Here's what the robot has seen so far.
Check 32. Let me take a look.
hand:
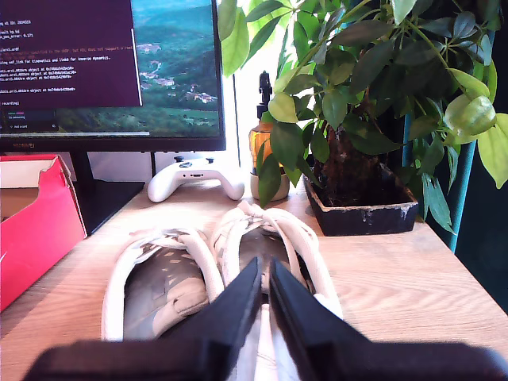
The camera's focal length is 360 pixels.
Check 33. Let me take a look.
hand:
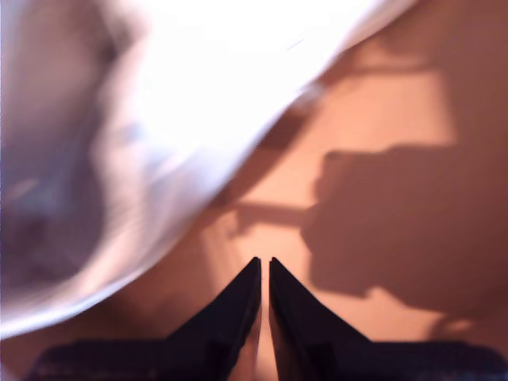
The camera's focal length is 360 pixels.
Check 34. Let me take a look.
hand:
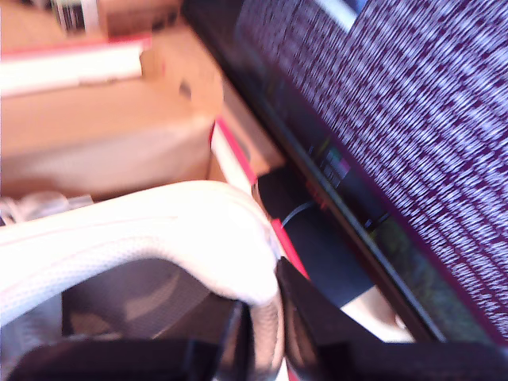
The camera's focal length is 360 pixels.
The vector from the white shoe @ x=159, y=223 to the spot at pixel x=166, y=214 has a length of 0.003 m.
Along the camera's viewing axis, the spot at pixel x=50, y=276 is 0.090 m out.
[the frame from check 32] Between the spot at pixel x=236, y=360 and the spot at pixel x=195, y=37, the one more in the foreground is the spot at pixel x=236, y=360.
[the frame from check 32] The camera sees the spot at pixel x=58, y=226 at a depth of 0.416 m.
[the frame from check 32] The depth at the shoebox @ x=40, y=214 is 0.388 m.
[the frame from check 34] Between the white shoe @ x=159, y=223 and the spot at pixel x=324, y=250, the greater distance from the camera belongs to the spot at pixel x=324, y=250.
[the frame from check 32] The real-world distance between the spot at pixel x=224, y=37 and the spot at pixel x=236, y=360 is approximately 0.397 m.
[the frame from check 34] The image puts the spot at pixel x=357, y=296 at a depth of 0.399 m.
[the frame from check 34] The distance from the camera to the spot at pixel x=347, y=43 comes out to 0.256 m.
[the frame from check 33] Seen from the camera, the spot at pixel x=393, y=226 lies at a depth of 0.164 m.
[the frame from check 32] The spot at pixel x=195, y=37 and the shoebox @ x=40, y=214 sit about 0.258 m from each other.
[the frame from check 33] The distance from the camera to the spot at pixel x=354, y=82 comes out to 0.159 m.
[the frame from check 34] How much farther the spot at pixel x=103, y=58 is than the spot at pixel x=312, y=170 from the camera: 0.134 m.
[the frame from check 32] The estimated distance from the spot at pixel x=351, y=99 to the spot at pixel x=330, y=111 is 0.028 m.
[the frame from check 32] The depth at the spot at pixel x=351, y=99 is 0.391 m.
